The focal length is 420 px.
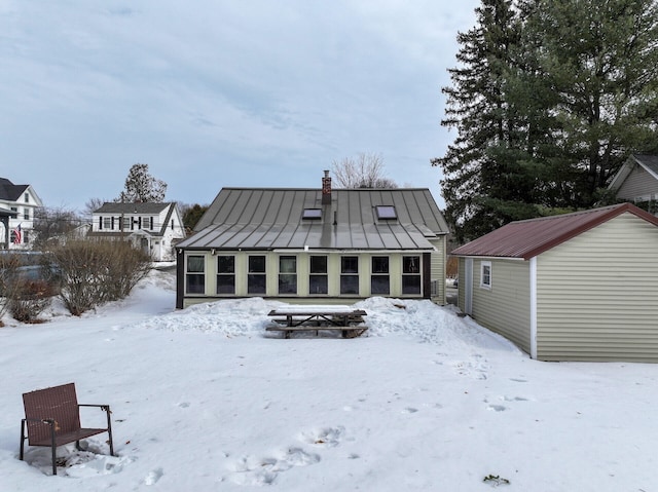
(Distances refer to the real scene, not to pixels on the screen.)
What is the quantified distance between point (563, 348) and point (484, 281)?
13.4 feet

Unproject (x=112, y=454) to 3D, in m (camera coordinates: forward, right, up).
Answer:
(4.82, -2.50, -2.41)

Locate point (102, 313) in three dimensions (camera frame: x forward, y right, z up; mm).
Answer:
(16734, -9082, -2718)

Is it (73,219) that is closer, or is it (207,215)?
(207,215)

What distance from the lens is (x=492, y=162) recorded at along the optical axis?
26.8 metres

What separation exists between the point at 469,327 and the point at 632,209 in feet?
17.5

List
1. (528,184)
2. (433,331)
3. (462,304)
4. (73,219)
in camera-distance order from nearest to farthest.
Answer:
(433,331), (462,304), (528,184), (73,219)

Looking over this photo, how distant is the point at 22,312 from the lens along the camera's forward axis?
14.3 m

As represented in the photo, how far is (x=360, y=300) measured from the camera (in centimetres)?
1644

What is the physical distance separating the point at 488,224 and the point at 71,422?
84.5 ft

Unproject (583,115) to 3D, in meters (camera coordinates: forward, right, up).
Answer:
(21.31, 12.98, 6.66)

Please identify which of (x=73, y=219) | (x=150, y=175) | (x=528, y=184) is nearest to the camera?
(x=528, y=184)

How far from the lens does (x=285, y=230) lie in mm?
19000

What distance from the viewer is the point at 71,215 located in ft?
161

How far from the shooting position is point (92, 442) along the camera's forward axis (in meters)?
5.19

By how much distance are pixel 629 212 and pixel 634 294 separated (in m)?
1.95

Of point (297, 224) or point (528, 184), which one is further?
point (528, 184)

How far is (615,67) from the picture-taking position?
1983 centimetres

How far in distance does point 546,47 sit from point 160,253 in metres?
37.8

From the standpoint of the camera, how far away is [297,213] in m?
21.1

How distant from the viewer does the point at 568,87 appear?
20578 millimetres

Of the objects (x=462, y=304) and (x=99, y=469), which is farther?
(x=462, y=304)

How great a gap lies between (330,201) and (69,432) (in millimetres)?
17692
